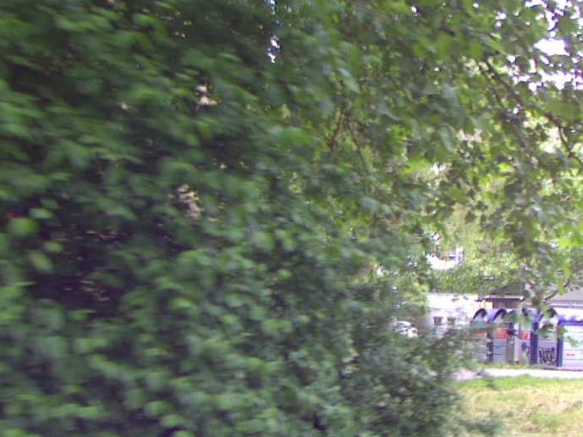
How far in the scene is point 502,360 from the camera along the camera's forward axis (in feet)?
81.5

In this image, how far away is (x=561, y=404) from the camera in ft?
41.8

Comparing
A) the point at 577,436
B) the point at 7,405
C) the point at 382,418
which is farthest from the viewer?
the point at 577,436

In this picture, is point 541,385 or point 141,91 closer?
point 141,91

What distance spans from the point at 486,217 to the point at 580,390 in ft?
24.0

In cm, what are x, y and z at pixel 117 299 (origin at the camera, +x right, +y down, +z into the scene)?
(-71, 32, 338)

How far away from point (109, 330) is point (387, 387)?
3.52 metres

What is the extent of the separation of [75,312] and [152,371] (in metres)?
0.63

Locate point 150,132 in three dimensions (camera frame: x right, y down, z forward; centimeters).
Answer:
(-59, -33, 353)

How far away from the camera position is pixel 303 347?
489cm

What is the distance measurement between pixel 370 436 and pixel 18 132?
3766 mm

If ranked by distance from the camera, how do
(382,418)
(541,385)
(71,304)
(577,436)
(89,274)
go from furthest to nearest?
(541,385)
(577,436)
(382,418)
(71,304)
(89,274)

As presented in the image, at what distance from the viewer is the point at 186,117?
3.58 meters

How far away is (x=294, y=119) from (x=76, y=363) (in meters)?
1.31

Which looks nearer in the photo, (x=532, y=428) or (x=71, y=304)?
(x=71, y=304)

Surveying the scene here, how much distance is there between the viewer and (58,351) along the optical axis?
11.3ft

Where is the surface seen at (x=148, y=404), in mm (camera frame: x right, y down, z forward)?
(-548, 687, 3124)

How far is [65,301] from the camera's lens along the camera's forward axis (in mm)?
3726

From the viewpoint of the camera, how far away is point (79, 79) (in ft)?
9.97

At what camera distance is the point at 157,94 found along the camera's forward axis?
3159 millimetres

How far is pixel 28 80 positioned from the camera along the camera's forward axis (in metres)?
3.11

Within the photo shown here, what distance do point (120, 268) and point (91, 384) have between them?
492mm

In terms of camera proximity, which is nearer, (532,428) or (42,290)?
(42,290)
